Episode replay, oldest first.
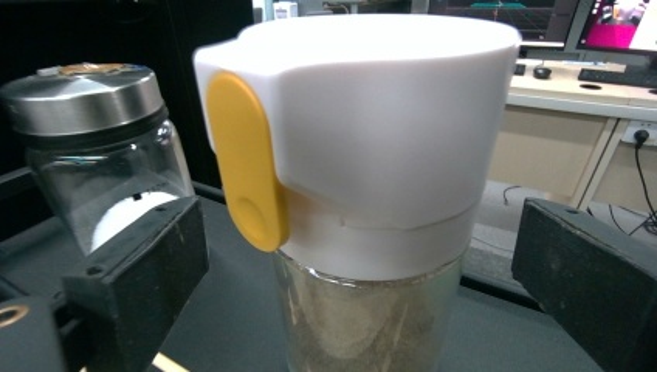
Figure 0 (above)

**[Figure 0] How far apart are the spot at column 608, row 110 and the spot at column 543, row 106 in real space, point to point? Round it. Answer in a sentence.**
The distance separating the spot at column 608, row 110 and the spot at column 543, row 106 is roughly 0.2 m.

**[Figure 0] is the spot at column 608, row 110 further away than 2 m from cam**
no

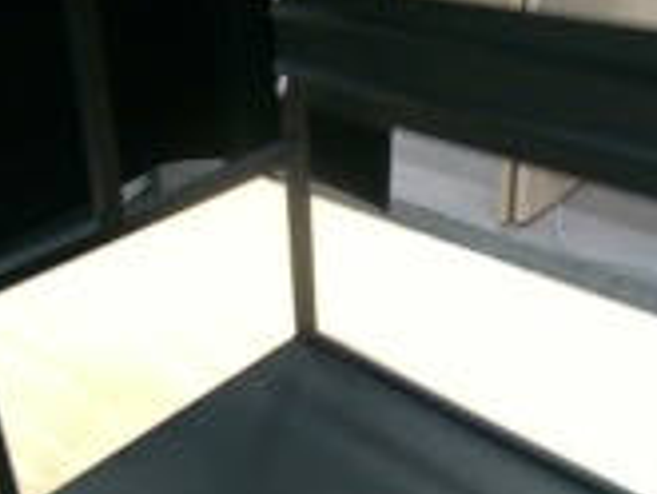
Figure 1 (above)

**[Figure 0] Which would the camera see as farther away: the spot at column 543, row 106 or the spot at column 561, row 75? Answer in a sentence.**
As for the spot at column 543, row 106 and the spot at column 561, row 75, the farther away is the spot at column 561, row 75.

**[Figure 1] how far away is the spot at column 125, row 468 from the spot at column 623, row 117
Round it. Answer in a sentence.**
The spot at column 125, row 468 lies at a distance from the spot at column 623, row 117 of about 0.3 m.

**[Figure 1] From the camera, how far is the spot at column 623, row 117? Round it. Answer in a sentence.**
The distance between the lens and the spot at column 623, row 117 is 0.3 m.

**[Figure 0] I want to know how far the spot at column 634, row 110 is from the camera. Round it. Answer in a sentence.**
The depth of the spot at column 634, row 110 is 1.2 m.

